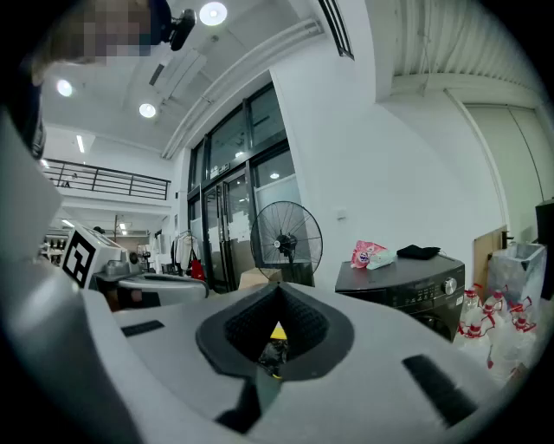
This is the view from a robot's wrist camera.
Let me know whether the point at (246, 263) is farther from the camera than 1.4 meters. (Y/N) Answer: Y.
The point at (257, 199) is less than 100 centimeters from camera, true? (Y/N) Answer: N.
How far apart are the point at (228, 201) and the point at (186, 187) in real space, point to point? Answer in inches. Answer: Around 85.1 inches.
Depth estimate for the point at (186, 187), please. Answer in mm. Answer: Estimated at 3570 millimeters.
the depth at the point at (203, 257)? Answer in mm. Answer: It's about 2817 millimeters away.
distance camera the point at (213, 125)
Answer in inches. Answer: 124.8 inches.
